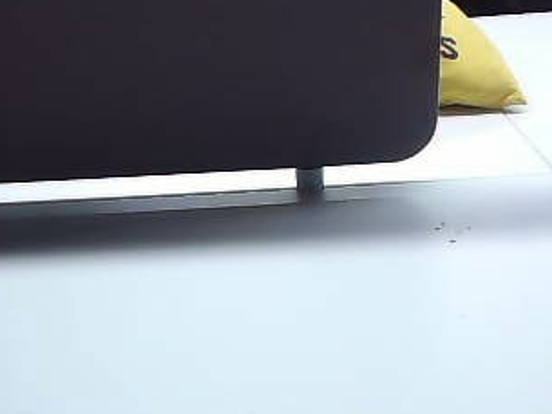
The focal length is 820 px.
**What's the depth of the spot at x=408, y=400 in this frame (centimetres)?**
41.0 cm.

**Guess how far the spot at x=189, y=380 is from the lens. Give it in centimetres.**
43.4 cm.

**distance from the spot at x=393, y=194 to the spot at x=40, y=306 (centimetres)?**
29.8 cm.

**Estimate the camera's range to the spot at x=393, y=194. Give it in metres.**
0.672 m.

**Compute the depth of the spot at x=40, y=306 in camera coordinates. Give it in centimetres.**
52.3 cm.

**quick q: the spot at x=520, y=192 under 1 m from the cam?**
Yep.

